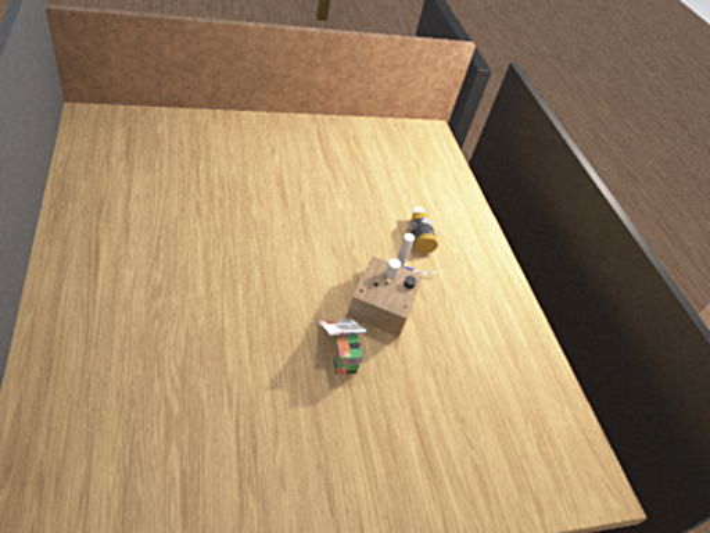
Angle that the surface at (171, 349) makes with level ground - 0 degrees
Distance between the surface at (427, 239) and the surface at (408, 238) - 7.7 centimetres
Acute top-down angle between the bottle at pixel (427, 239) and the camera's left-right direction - 83 degrees
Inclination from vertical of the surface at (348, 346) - 90 degrees
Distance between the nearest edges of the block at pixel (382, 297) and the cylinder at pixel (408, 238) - 6.1 centimetres
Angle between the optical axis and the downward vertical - 44 degrees
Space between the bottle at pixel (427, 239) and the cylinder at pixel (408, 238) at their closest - 3.7 centimetres
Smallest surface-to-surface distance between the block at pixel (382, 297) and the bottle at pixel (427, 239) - 11.4 centimetres
